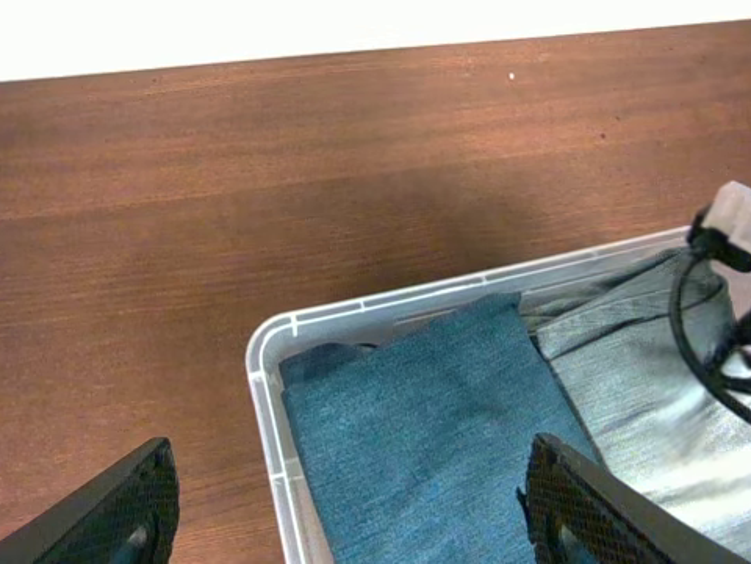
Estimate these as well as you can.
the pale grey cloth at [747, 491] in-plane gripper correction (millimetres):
256 to the right and 195 down
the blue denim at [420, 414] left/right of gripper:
right
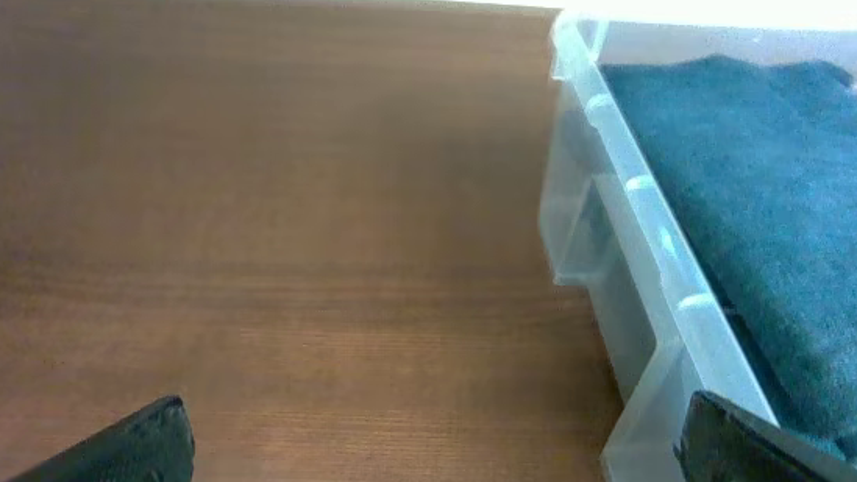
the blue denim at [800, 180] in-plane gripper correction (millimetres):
149 to the right and 4 up
